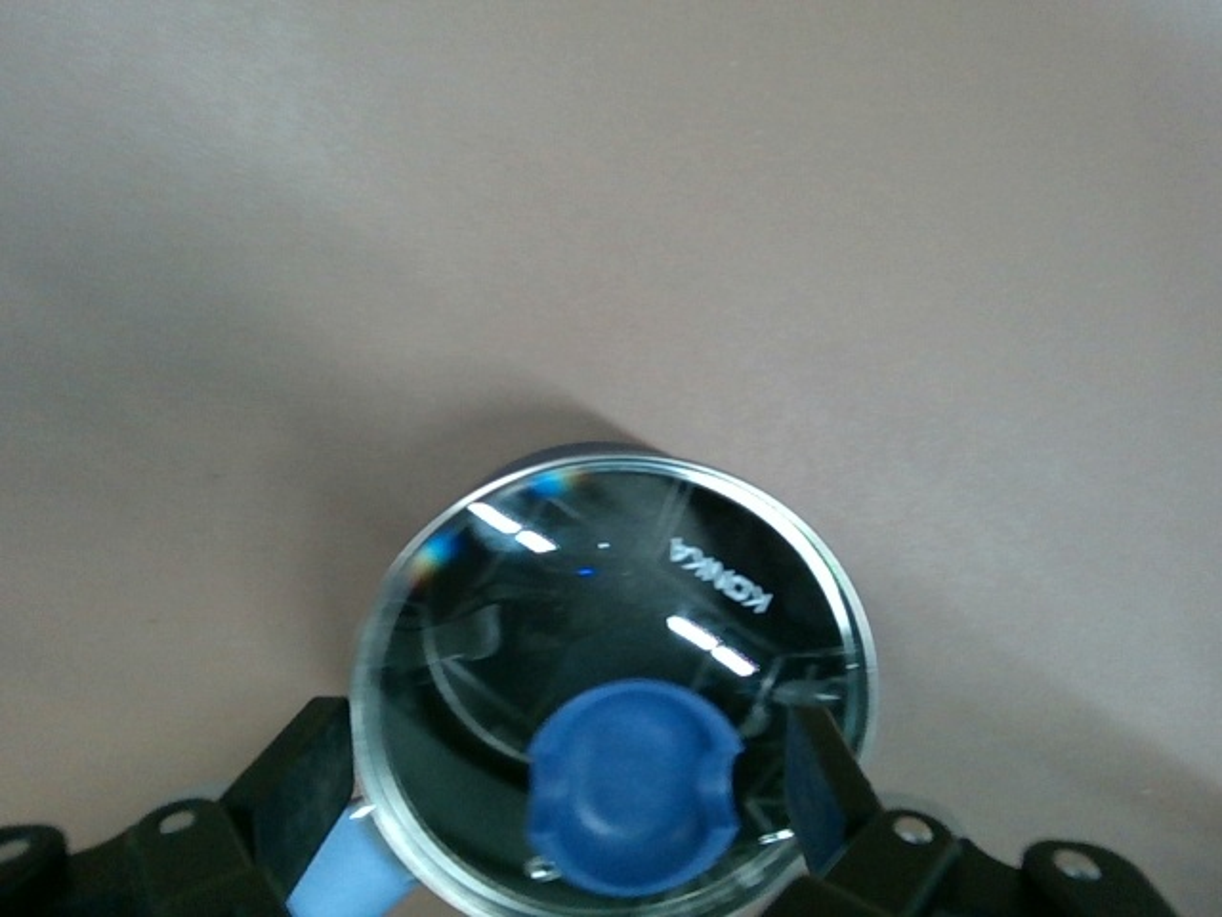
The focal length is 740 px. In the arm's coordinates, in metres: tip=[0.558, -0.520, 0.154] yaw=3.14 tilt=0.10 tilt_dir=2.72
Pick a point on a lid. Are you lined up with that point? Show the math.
Lid: at (596, 568)
Going straight down, the gripper lands at: (567, 698)
Offset right in the picture ~ 0.011 m
Offset up in the picture ~ 0.021 m
Picture right, in the arm's axes = (cos(yaw), sin(yaw)) = (cos(3.14), sin(3.14)) = (-1.000, 0.002)
Picture up, in the arm's axes = (-sin(yaw), cos(yaw)) = (-0.002, -1.000)
Move = offset right * picture right + offset up * picture up = 0.011 * (-1.000, 0.002) + 0.021 * (-0.002, -1.000) = (-0.011, -0.021) m
New position = tip + move = (0.558, -0.520) + (-0.011, -0.021) = (0.547, -0.541) m
Length of the move = sqrt((-0.011)**2 + (-0.021)**2) = 0.024 m
Lined up (within 0.02 m)? 0.024 >= 0.02, so no
